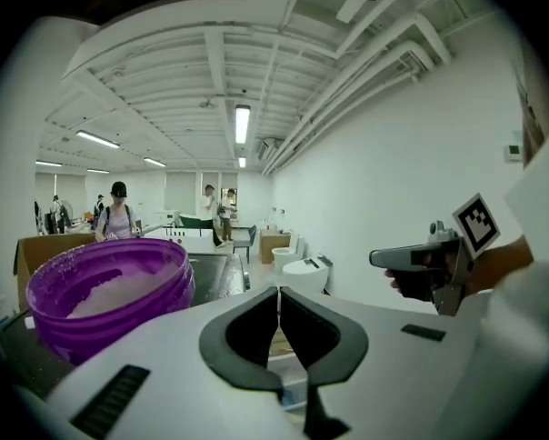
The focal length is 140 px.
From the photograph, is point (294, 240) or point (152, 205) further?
point (152, 205)

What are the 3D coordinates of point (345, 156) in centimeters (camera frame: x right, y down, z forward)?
(95.1, -84.7, 160.9)

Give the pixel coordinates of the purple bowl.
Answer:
(108, 285)

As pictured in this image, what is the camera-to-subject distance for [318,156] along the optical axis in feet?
7.405

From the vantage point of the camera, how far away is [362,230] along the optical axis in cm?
137.4

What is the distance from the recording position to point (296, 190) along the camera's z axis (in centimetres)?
320.6

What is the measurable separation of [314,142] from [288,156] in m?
1.305

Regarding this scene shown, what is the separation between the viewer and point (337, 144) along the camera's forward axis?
173.8 centimetres

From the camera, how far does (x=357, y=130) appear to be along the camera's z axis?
134.4 cm

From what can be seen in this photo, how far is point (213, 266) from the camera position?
42.3 cm

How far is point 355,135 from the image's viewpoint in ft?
4.564

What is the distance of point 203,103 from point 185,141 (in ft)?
7.633

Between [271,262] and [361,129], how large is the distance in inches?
110.57

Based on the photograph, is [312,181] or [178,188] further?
[178,188]

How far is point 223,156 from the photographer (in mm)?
4257

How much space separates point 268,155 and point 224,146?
1311 mm

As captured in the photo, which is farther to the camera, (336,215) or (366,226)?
(336,215)

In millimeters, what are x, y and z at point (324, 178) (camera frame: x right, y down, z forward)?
(819, -674, 2095)
